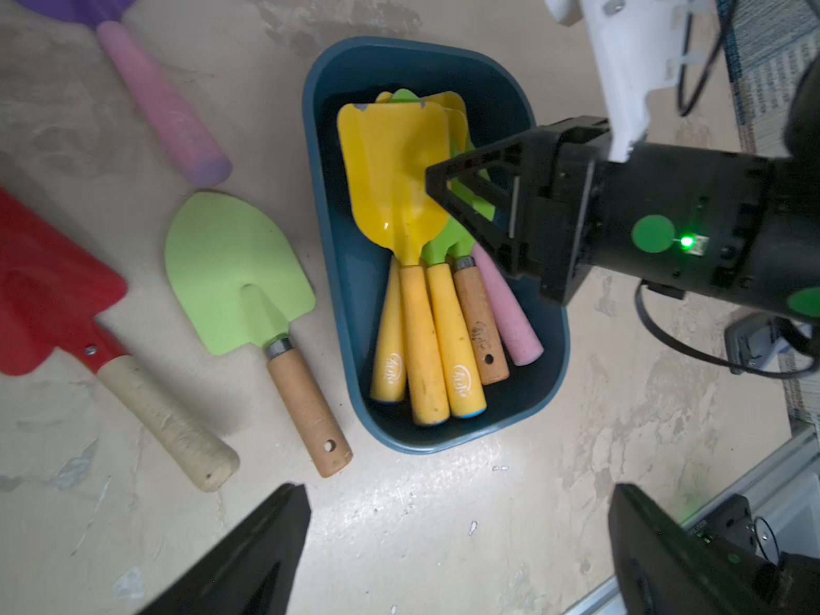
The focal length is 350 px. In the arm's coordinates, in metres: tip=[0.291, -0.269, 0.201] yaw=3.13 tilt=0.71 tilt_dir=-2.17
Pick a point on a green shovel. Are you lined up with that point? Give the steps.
Green shovel: pixel (236, 271)
Where the gripper would land, going straight down: (372, 419)
Error right in the image ≈ -0.078 m
Error up in the image ≈ 0.084 m
Image right, in the arm's axes = (cos(yaw), sin(yaw)) = (cos(3.13), sin(3.13)) = (-1.000, 0.012)
Image up, in the arm's axes = (-sin(yaw), cos(yaw)) = (-0.012, -1.000)
Move = error right · image right + error up · image up = -0.078 · (-1.000, 0.012) + 0.084 · (-0.012, -1.000) = (0.077, -0.085) m
New position = tip + move = (0.291, -0.269) + (0.077, -0.085) = (0.368, -0.354) m
Length of the move = √(0.077² + (-0.085)²) = 0.115 m
Lined up (within 0.02 m)? 0.115 ≥ 0.02, so no
